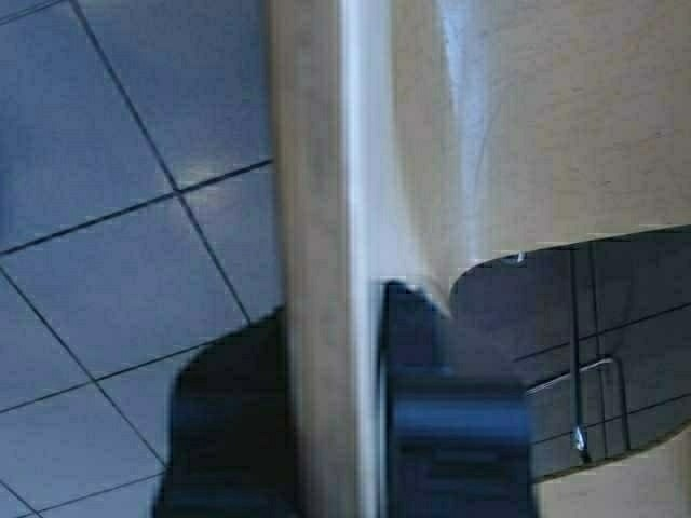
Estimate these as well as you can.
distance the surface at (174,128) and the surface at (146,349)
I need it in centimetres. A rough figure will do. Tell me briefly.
About 35 cm.
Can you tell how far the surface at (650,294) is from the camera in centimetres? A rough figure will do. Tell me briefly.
About 112 cm from the camera.
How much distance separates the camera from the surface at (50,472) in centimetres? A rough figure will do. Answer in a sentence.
The surface at (50,472) sits about 115 cm away.
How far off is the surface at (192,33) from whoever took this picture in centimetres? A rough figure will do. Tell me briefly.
Close to 78 cm.
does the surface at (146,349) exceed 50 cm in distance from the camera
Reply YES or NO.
YES
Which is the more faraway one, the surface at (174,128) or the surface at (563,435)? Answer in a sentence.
The surface at (563,435) is the farther one.
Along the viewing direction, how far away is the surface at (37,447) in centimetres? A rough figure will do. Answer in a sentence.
I'd estimate 112 cm.
